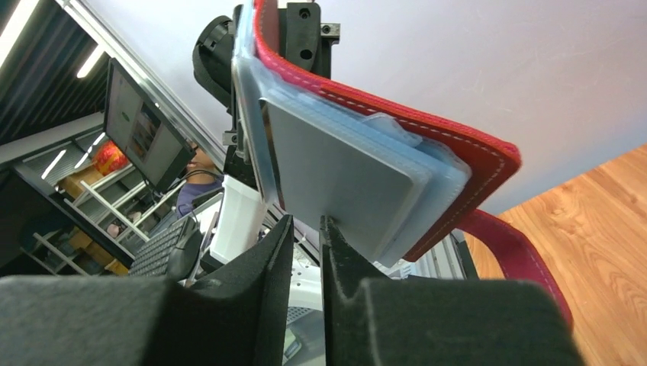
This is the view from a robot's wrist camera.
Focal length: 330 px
Find the distance between point (75, 213) and the camera.
[a] 707.0 cm
[b] 112.1 cm
[c] 207.1 cm
[d] 382.7 cm
[d] 382.7 cm
please estimate depth for point (391, 220)
[a] 6.7 cm
[b] 12.6 cm
[b] 12.6 cm
In this image, is point (51, 130) over 170 cm away from the camera?
[a] Yes
[b] No
[a] Yes
Checking: how far is point (282, 246) from my camera right now?
[a] 11.2 cm
[b] 76.4 cm
[c] 21.3 cm
[d] 40.3 cm
[a] 11.2 cm
Could you estimate how far point (38, 245) is from the camera?
[a] 220.9 cm
[b] 674.7 cm
[c] 126.4 cm
[d] 386.1 cm
[d] 386.1 cm
